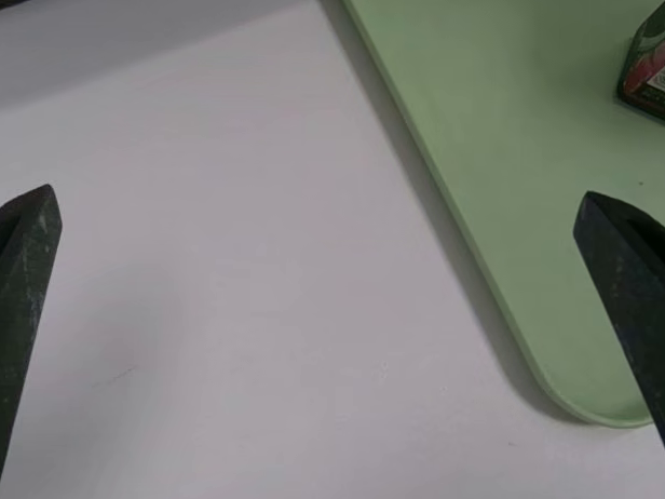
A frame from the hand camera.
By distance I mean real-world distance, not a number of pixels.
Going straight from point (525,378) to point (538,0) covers 177 mm.
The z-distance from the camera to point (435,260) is 294 mm.
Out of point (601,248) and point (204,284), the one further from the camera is point (204,284).
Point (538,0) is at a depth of 337 mm.
